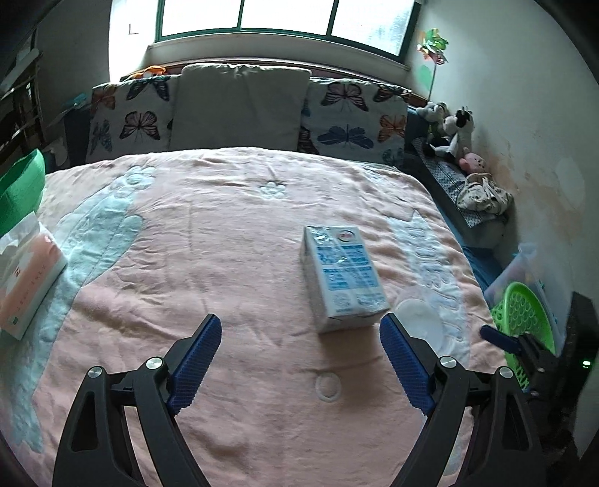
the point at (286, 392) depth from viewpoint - 18 cm
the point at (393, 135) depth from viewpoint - 98 cm
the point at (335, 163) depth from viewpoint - 42 cm
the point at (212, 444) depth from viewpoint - 13 cm
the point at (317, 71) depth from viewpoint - 104 cm
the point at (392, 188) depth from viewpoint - 42 cm
